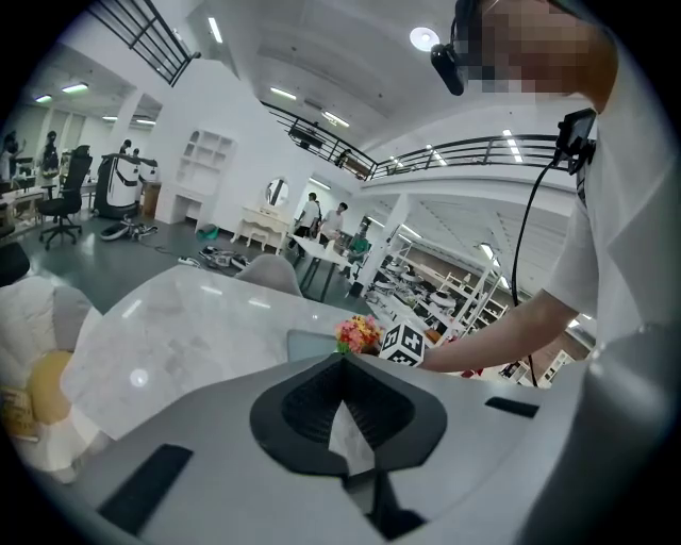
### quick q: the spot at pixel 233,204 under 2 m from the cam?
no

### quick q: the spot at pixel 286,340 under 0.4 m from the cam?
no

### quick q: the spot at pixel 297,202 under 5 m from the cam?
yes

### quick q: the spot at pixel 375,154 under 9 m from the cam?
yes

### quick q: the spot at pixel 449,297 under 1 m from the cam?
no

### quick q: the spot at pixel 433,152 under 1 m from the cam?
no

